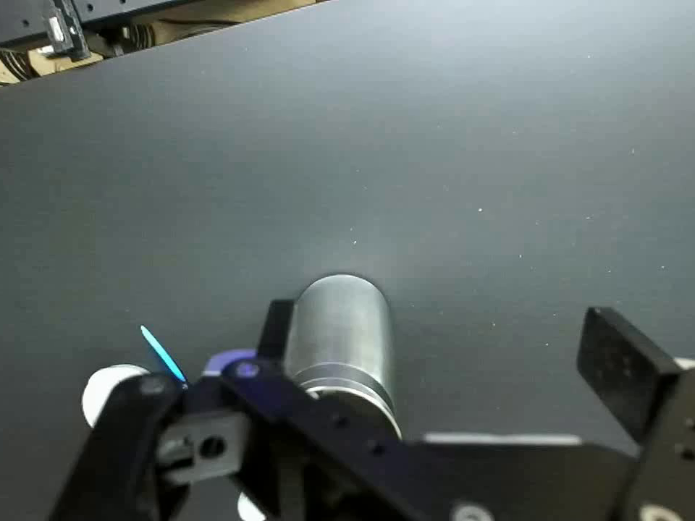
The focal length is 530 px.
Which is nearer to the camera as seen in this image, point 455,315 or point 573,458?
point 573,458

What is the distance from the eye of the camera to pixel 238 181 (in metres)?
0.498

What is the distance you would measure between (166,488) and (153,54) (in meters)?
0.457

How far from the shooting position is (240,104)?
0.482 meters

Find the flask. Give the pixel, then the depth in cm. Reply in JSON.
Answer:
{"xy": [339, 326], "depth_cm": 40.1}

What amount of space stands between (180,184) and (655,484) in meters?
0.480

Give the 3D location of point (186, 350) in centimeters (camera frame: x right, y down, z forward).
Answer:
(-16.3, 9.2, 53.7)

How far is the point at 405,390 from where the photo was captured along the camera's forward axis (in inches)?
21.32

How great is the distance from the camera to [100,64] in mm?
478

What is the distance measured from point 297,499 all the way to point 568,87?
46.9 centimetres

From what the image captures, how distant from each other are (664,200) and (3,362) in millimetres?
668

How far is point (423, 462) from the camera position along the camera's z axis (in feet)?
0.261

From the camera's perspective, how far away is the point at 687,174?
48.7 cm

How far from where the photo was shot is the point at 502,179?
1.614ft

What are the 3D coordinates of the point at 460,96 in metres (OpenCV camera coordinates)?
(0.101, -0.146, 0.476)

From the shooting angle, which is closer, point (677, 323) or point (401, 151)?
point (401, 151)

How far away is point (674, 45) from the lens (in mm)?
463

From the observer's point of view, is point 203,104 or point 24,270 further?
point 24,270
